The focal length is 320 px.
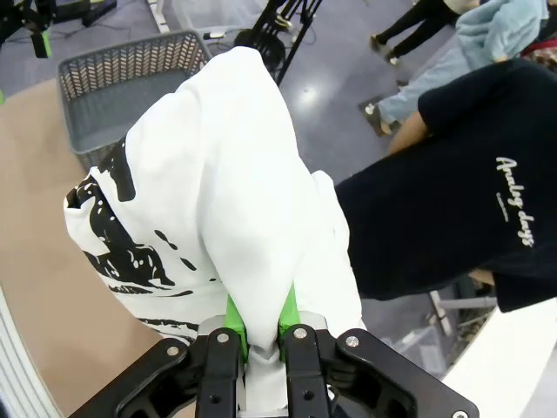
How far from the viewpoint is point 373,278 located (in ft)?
2.43

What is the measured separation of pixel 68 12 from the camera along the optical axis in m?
1.40

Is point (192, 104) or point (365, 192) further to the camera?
point (365, 192)

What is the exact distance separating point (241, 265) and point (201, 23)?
2.15 metres

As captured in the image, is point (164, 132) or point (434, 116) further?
point (434, 116)

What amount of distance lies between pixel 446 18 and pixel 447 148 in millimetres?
2416

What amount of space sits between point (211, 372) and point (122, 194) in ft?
0.25

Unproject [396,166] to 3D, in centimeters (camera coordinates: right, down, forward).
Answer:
(24.7, -10.6, 63.1)

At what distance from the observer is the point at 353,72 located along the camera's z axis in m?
2.28

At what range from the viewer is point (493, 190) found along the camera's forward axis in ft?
1.44

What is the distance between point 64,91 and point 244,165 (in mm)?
594

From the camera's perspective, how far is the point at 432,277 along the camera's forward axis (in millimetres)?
605

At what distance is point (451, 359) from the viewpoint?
76.00 inches

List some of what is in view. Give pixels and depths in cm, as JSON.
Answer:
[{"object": "black T-shirt", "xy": [470, 200], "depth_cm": 48.0}, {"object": "white T-shirt", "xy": [218, 192], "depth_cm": 11.3}]

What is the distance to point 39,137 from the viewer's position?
50.4 cm

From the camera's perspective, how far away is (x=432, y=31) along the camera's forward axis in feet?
7.12

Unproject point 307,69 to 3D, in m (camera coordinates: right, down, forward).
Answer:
(0.205, -1.052, 2.086)

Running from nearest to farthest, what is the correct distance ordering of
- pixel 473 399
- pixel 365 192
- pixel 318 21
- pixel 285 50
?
pixel 365 192 < pixel 473 399 < pixel 285 50 < pixel 318 21
